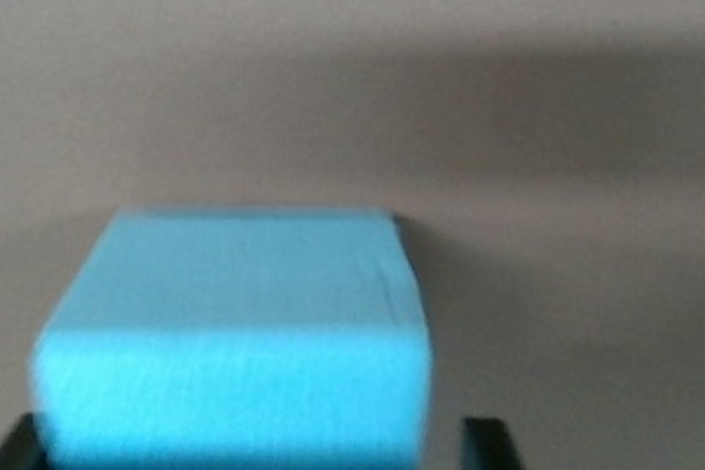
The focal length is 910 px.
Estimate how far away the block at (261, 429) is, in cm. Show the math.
Actual size ~ 6.2 cm
Opposite edges: (40, 429), (422, 429)
Size in pixels = 422 - 40 = 382 px
Depth = focal length * actual size / size in pixels = 910 * 6.2 / 382 = 14.8 cm
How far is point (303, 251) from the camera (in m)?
0.18
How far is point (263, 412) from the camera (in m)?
0.14
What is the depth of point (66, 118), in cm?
20.8
